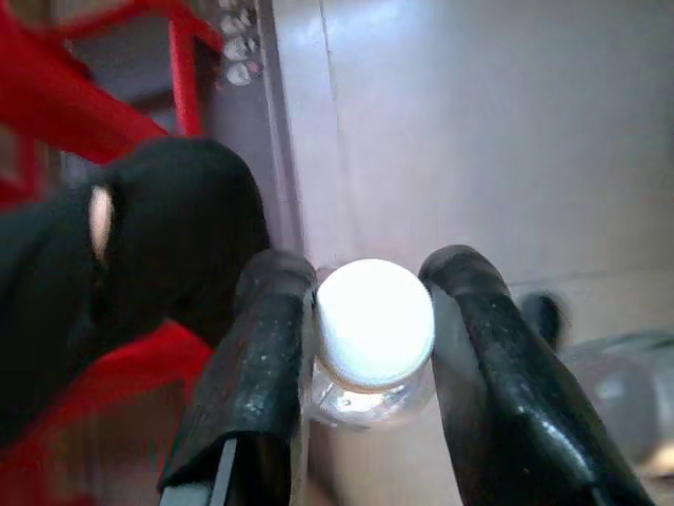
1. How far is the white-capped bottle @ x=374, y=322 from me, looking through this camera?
0.086 meters
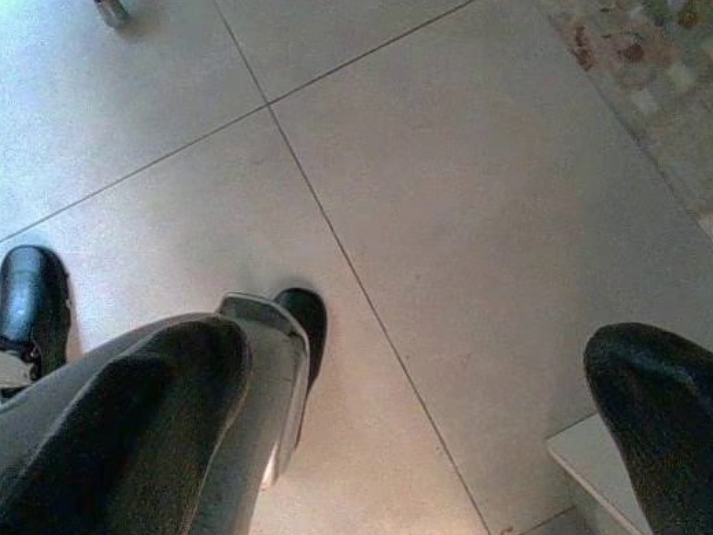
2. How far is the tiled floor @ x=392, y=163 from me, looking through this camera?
0.619 meters
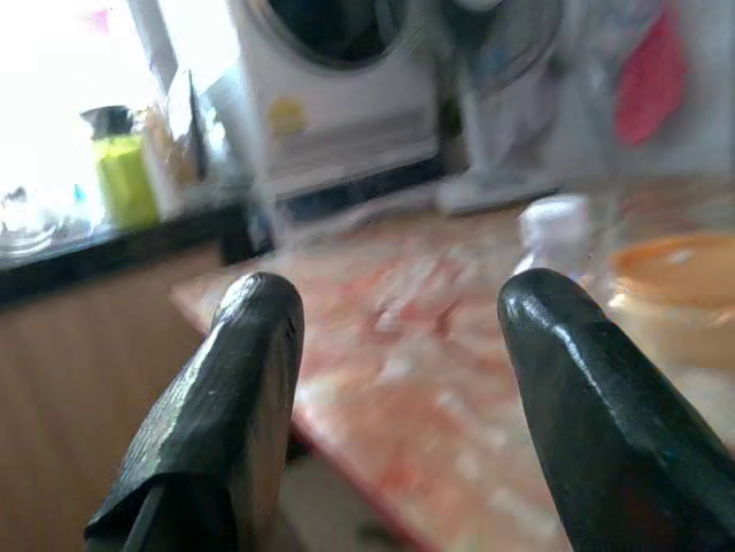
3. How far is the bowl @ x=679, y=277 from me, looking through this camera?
0.334 meters
